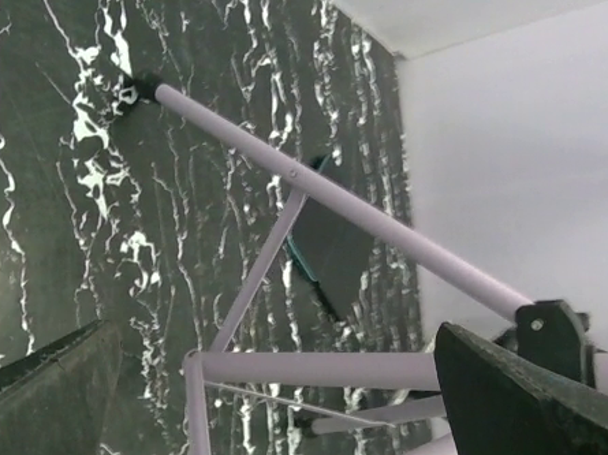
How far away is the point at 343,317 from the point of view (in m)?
0.61

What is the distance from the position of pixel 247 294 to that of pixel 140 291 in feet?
0.27

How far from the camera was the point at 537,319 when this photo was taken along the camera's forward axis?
0.784ft

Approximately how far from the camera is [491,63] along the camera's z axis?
2.797 feet

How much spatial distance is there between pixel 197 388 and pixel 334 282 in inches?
12.21

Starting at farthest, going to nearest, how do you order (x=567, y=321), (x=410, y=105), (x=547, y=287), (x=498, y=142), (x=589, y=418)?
(x=410, y=105)
(x=498, y=142)
(x=547, y=287)
(x=567, y=321)
(x=589, y=418)

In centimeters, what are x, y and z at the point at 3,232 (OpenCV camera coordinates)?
(-16.7, 0.3, 29.0)

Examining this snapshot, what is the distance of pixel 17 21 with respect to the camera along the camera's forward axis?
31.7 centimetres

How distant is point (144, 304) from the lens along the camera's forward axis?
0.37m

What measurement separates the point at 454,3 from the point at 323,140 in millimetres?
295

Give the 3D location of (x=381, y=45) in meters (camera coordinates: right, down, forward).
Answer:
(0.119, -0.278, 0.849)

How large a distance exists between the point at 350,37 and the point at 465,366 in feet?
2.23

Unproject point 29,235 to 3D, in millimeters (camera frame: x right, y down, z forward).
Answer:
(-159, 5, 302)

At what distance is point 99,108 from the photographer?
36.0 cm

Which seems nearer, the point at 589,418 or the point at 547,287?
the point at 589,418

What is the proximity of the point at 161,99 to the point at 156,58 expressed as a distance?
2.47 inches

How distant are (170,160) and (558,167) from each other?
0.60m

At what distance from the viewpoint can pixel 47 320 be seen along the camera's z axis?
11.94 inches

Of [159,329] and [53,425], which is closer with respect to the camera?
[53,425]

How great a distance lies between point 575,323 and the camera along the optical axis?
232 mm

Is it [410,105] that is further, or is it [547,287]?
[410,105]

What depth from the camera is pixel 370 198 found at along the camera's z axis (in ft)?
2.40

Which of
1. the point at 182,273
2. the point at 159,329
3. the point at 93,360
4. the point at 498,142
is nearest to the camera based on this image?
the point at 93,360
